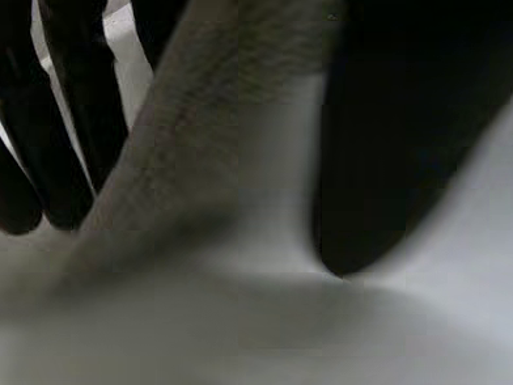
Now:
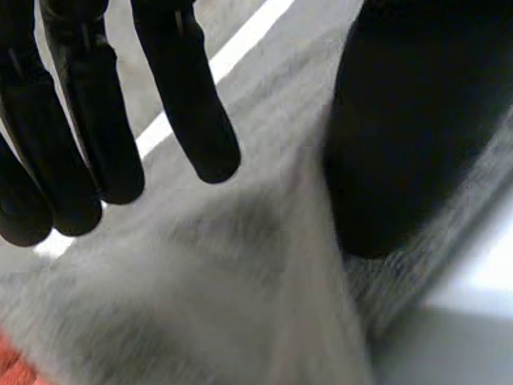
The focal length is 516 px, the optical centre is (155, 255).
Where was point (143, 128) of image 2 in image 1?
out of view
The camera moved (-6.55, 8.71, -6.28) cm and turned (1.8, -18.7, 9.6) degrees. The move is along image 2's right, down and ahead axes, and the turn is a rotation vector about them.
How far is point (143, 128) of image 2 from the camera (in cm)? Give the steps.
Same point in image 1: out of view, so can't triangulate
Depth ≈ 67.9 cm
